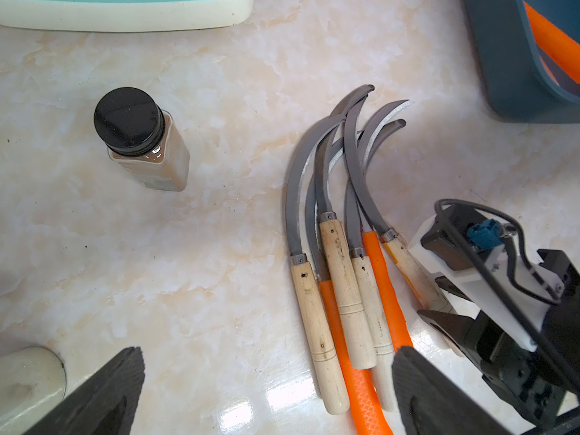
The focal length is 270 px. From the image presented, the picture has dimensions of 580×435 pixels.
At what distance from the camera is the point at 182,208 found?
26.3 centimetres

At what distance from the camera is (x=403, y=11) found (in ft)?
1.174

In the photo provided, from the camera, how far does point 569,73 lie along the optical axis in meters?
0.336

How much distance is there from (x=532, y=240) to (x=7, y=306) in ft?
1.798

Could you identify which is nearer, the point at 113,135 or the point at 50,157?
the point at 113,135

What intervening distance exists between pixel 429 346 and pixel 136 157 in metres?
0.322

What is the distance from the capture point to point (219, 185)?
0.902 feet

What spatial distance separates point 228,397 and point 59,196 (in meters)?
0.242

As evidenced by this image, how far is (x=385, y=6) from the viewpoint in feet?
1.161

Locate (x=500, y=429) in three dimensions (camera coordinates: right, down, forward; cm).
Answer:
(4.7, 4.5, 6.7)

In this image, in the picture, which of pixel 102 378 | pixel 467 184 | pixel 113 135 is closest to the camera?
pixel 102 378

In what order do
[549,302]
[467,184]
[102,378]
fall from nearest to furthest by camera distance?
[102,378] → [549,302] → [467,184]

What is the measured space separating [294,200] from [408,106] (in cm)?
18.2

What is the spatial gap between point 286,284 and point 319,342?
0.058m

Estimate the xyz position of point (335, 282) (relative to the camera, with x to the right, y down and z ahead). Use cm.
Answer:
(4.1, 5.6, 25.9)

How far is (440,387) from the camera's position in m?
0.078

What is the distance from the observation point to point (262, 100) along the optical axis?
30.0 cm

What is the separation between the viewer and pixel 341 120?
0.308 m

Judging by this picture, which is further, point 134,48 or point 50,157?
point 134,48

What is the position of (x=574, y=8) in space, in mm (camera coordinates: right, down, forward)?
(395, -275, 409)

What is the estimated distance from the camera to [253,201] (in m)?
0.280

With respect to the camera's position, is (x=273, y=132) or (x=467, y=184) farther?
(x=467, y=184)

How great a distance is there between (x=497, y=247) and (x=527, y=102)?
230mm
